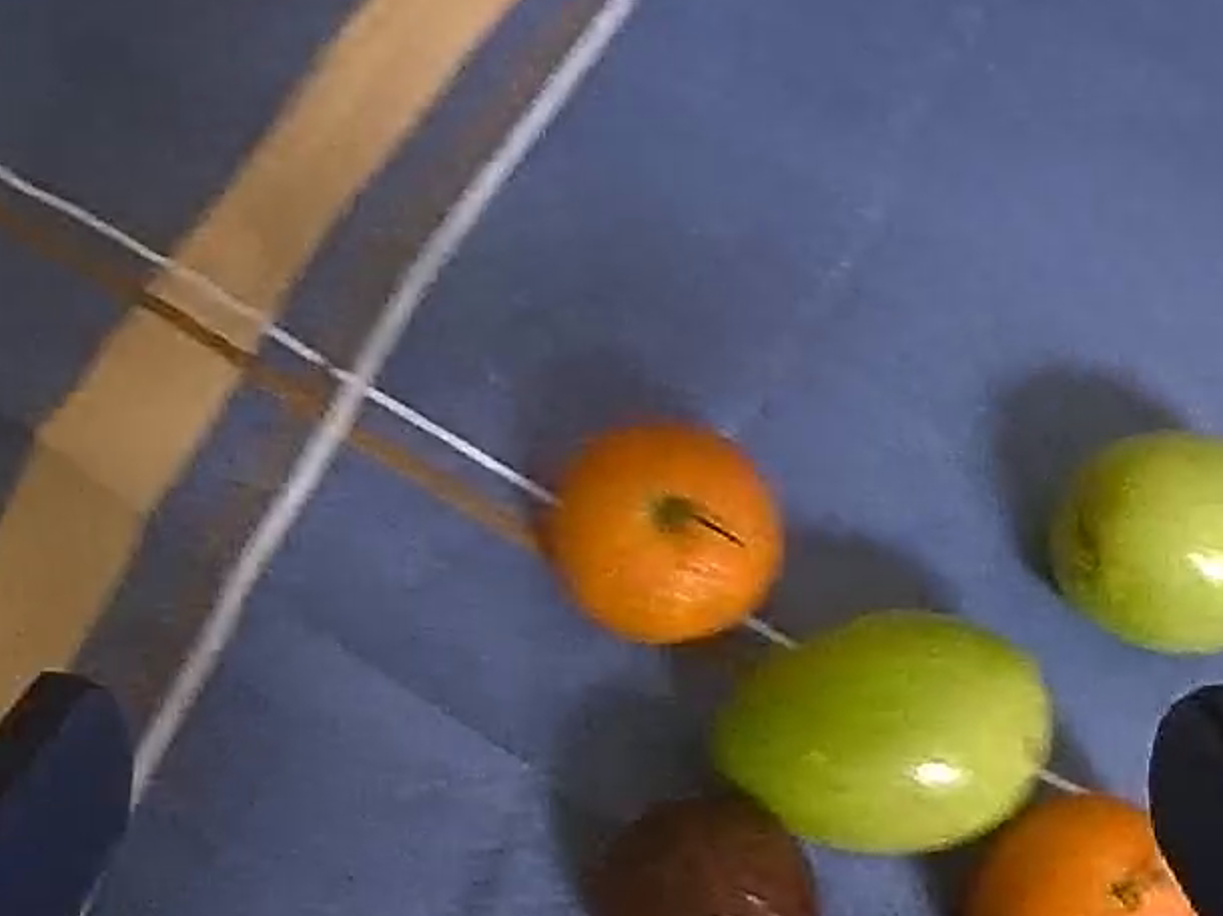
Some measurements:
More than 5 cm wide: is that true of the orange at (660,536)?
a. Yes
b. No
b
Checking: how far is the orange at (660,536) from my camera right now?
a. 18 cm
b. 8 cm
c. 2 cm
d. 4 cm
a
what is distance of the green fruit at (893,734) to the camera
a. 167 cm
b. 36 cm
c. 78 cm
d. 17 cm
d
